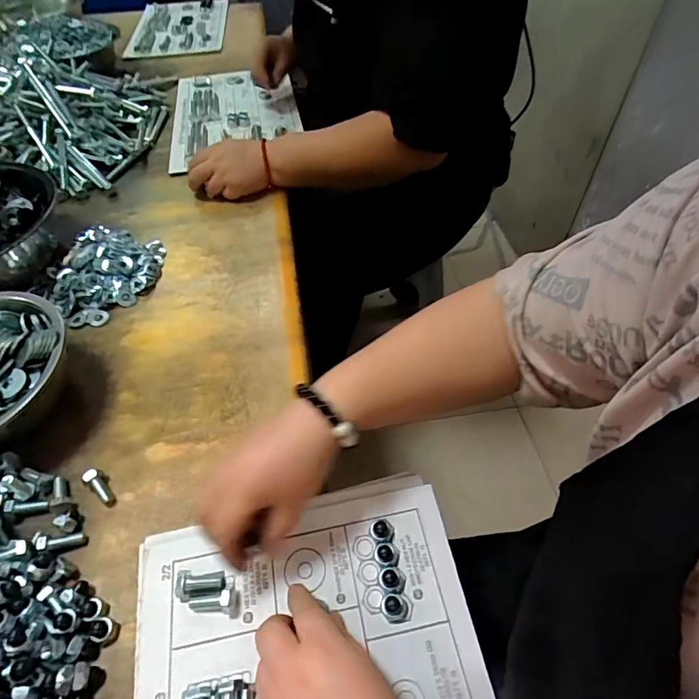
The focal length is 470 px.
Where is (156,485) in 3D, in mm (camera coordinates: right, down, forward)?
(-169, 119, 407)

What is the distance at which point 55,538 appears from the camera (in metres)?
0.37

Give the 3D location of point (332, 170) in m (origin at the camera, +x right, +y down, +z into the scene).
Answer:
(-0.025, -0.257, 0.667)

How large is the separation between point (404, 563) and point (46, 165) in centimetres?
76.3

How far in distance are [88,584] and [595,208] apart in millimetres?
1429

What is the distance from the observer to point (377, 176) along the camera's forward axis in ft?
2.19

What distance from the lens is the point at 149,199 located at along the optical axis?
694 mm

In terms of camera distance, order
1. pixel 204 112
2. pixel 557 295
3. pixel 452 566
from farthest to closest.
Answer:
pixel 204 112 → pixel 452 566 → pixel 557 295

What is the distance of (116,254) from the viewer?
58.4cm

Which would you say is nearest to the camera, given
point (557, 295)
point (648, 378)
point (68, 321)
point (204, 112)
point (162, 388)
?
point (648, 378)

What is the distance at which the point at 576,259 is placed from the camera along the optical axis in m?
0.28

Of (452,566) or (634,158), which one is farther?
(634,158)

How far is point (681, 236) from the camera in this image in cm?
20.8

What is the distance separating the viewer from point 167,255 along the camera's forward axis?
1.987ft

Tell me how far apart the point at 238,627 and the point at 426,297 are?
0.99 metres

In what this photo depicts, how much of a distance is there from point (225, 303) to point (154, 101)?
22.77 inches

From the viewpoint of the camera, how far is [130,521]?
0.39 meters

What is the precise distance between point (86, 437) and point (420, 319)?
1.086ft

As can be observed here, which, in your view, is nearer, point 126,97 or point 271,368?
point 271,368

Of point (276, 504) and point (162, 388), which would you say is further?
point (162, 388)

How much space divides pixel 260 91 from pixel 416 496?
822 mm

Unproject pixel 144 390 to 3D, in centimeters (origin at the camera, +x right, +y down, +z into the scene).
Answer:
(-20.8, 4.2, 47.3)

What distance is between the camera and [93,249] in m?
0.58
